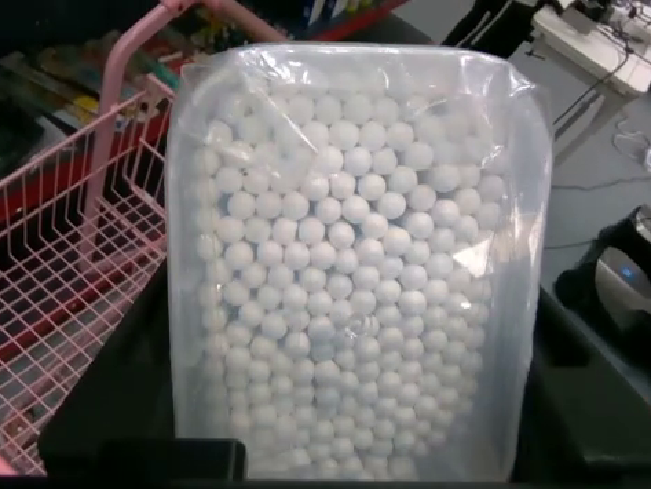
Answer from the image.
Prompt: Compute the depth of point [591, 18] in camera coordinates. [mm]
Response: 1556 millimeters

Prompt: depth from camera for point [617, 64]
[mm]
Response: 1482 millimeters

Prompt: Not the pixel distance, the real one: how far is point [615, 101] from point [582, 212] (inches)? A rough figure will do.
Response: 35 inches

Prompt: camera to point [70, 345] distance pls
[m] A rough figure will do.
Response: 1.13 meters

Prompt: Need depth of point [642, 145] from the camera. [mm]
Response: 2837 millimeters

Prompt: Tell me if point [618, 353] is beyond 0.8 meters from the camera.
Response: yes

